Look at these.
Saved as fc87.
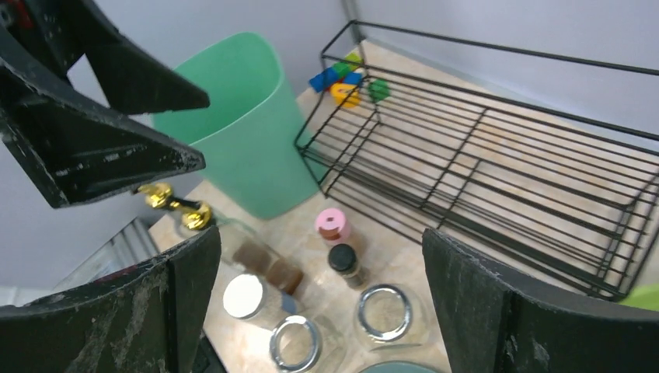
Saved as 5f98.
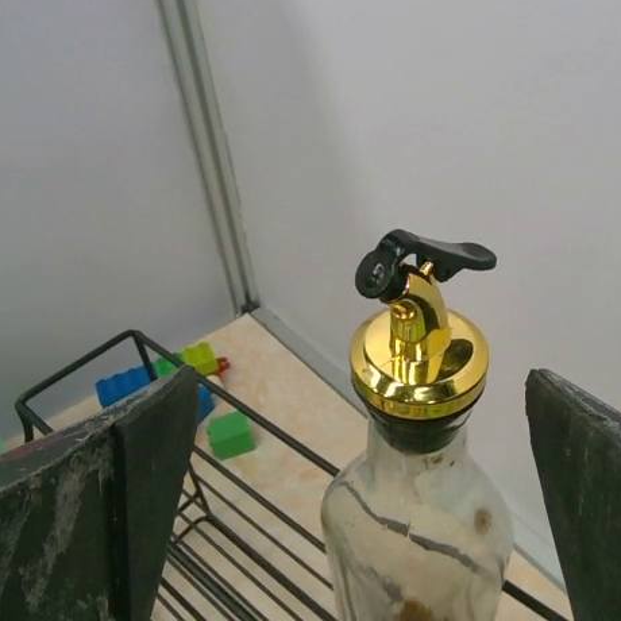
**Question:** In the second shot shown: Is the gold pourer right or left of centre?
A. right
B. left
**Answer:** A. right

